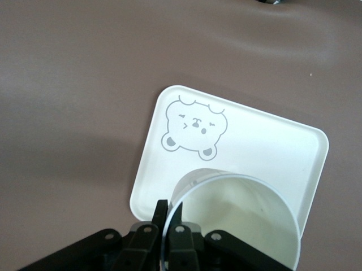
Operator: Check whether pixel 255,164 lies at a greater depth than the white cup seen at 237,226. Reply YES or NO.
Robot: YES
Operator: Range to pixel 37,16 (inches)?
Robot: 12.3in
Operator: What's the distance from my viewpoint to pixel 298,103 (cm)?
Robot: 37.9cm
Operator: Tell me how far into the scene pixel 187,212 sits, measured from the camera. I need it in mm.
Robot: 204mm
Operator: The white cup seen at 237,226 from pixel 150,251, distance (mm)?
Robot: 111mm
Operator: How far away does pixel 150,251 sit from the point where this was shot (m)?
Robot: 0.102m
